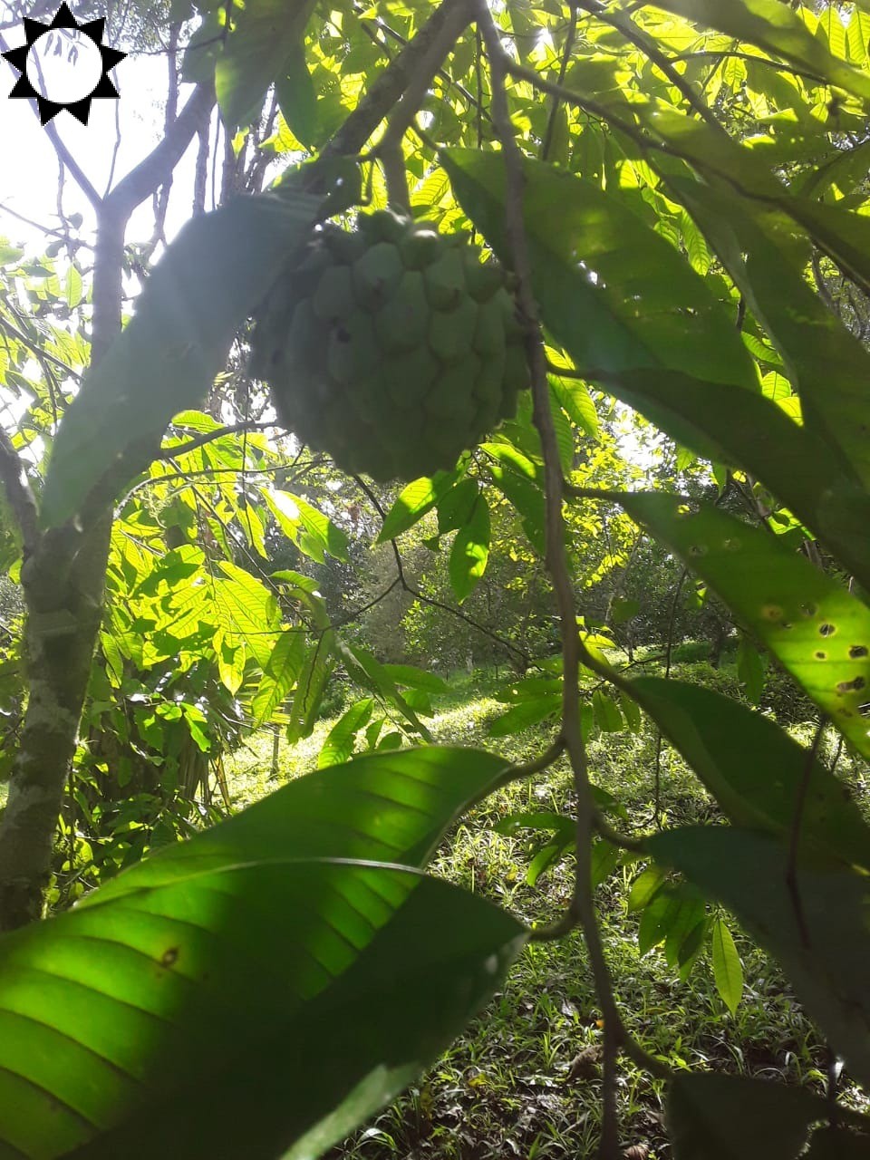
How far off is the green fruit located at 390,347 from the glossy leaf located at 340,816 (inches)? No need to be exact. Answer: 6 in
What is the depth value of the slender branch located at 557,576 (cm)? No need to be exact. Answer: 33 cm
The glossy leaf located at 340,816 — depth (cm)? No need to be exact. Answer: 30 cm
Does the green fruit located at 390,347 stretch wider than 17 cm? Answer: No
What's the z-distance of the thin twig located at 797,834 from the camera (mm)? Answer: 284 mm
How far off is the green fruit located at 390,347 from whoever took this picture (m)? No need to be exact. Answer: 0.36 m
